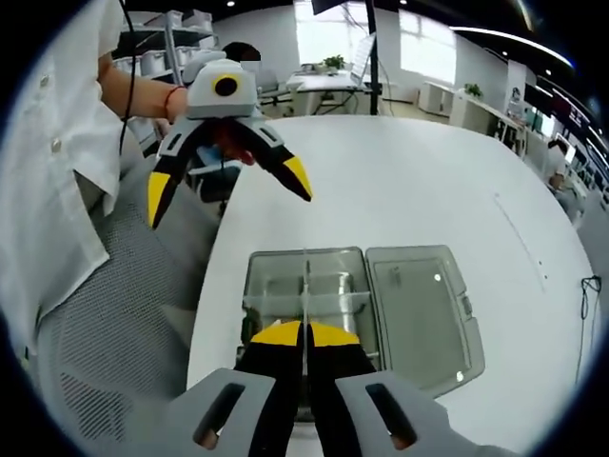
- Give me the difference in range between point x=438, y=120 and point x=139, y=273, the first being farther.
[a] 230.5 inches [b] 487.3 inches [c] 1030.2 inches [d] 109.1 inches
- [d]
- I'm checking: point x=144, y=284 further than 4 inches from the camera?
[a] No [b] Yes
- [b]
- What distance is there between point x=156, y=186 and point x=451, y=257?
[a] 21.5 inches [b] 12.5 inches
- [b]
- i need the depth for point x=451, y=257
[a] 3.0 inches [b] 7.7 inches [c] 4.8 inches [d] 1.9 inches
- [b]
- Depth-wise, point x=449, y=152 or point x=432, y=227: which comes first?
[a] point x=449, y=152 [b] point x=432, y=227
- [b]
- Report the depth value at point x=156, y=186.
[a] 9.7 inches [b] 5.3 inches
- [b]
